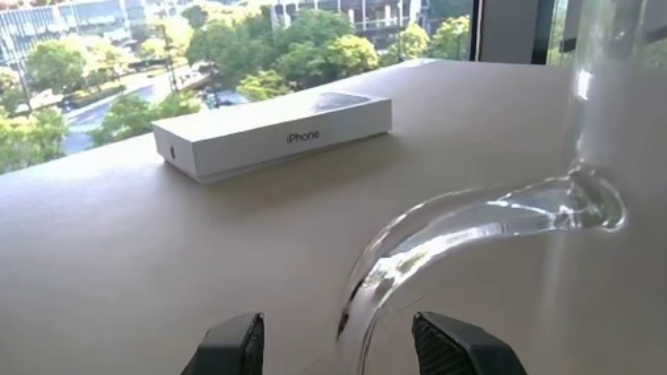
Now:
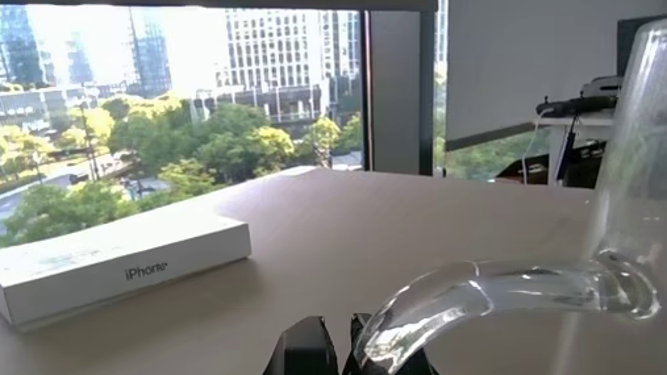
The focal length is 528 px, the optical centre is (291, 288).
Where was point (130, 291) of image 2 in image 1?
[290, 155]
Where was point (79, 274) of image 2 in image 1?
[249, 136]
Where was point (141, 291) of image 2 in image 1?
[299, 155]
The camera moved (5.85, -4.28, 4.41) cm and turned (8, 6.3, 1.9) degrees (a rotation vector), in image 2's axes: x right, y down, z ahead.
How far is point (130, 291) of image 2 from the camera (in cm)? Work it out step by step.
Match in image 1: (290, 155)
Lens distortion: small
Corrected for the turn = (290, 155) rotated by (-8, -6.3, -1.9) degrees = (229, 232)
Disparity in x = 229 − 130 = 99 px
Pixels from centre = 229 − 291 = -62 px
Depth = (focal length × move right − pixels from centre × move ahead) ÷ disparity = (528 × 5.85 − (-62) × 4.41) ÷ 99 = (3088.8 − (-273.42)) ÷ 99 = 3362.22 ÷ 99 = 34.0 cm
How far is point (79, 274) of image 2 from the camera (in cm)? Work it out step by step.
Match in image 1: (249, 136)
Lens distortion: small
Corrected for the turn = (249, 136) rotated by (-8, -6.3, -1.9) degrees = (188, 214)
Disparity in x = 188 − 79 = 109 px
Pixels from centre = 188 − 291 = -103 px
Depth = (focal length × move right − pixels from centre × move ahead) ÷ disparity = (528 × 5.85 − (-103) × 4.41) ÷ 109 = (3088.8 − (-454.23)) ÷ 109 = 3543.03 ÷ 109 = 32.5 cm
